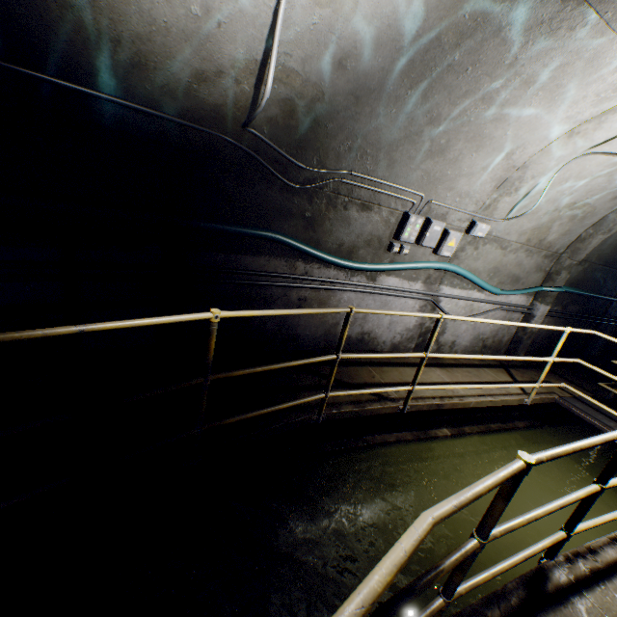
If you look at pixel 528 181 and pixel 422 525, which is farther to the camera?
pixel 528 181

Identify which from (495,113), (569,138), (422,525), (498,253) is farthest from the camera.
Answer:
(498,253)

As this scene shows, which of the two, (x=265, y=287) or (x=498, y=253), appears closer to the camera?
(x=265, y=287)

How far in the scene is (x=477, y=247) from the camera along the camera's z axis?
5.05 meters

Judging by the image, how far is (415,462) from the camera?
14.3 feet

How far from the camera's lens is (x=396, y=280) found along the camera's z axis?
4.82 m

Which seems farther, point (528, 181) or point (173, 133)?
point (528, 181)

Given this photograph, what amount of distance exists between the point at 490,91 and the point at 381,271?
228 centimetres

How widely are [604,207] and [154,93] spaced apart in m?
6.59

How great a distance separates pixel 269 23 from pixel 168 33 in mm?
717

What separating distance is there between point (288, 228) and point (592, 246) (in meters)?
5.59

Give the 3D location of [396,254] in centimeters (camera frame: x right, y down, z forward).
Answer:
(132, -81, 461)

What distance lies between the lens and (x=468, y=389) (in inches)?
184

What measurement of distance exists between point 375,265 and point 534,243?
3.21 m

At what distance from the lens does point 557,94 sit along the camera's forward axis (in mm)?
3115

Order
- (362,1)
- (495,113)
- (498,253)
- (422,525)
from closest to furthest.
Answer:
(422,525) → (362,1) → (495,113) → (498,253)

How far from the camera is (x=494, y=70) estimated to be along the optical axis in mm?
2863

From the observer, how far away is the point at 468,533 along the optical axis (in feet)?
11.5

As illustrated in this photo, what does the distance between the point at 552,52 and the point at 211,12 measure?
2840 millimetres

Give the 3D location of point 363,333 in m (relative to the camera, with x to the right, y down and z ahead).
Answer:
(0.90, 0.40, 5.03)

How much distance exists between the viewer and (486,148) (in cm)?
377

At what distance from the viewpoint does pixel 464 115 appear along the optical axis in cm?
333

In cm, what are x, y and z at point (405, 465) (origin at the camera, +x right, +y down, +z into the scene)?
(134, 217, 428)
